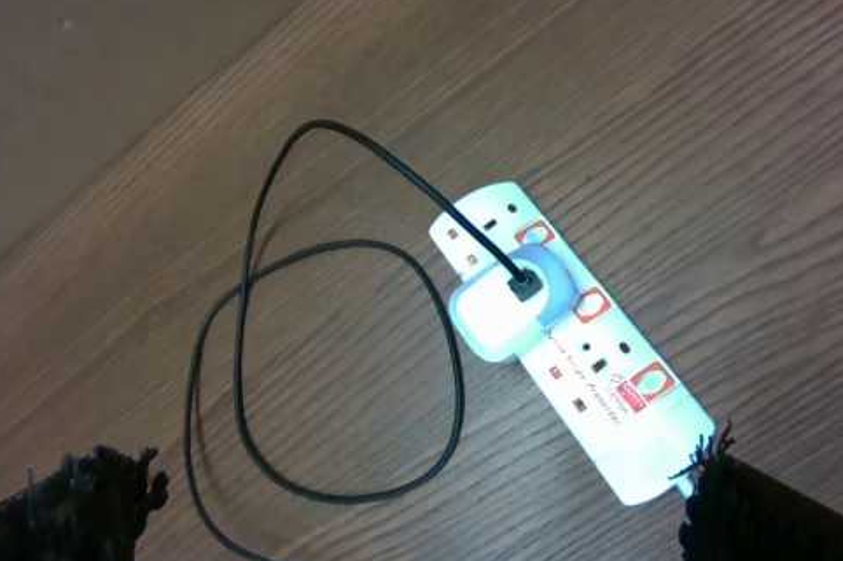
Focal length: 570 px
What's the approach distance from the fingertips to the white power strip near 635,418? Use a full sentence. In the pointing direction, the distance still to close between the jaws and the white power strip near 635,418 is 176 mm.
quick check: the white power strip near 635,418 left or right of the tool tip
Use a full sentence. The side of the gripper that the white power strip near 635,418 is on is the right.
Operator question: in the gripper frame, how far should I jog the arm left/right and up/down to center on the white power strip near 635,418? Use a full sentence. The sideways and vertical offset from the gripper's axis to the white power strip near 635,418 is 114 mm to the right and 128 mm down.
